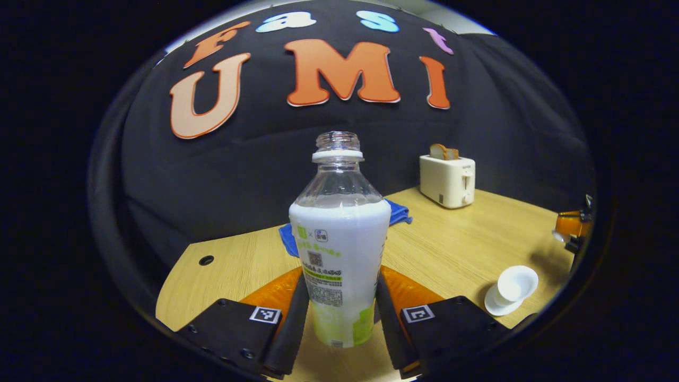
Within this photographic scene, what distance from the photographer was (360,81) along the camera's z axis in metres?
0.194

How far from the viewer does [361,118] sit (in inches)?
8.55

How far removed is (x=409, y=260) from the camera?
0.158 meters

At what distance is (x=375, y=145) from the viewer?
238 millimetres

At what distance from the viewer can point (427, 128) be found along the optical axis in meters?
0.260

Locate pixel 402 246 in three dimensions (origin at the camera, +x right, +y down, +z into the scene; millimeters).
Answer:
(77, 73, 184)

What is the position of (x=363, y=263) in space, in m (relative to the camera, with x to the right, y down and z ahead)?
(0.014, 0.044, 0.087)

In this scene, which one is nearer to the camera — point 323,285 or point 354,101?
point 323,285

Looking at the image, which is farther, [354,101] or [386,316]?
[354,101]

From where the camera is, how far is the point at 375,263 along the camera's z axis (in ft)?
0.309

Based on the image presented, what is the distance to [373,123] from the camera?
225mm

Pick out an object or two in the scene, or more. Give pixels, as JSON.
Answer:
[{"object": "blue towel", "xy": [395, 211]}, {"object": "toaster", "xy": [447, 181]}, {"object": "water bottle", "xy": [339, 239]}]

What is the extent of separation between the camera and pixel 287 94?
0.577ft

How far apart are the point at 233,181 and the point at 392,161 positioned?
0.784 feet

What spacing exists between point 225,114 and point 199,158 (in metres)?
0.075

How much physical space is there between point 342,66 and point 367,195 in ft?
0.741

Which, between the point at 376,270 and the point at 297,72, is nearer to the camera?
the point at 376,270

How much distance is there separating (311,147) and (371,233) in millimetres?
168
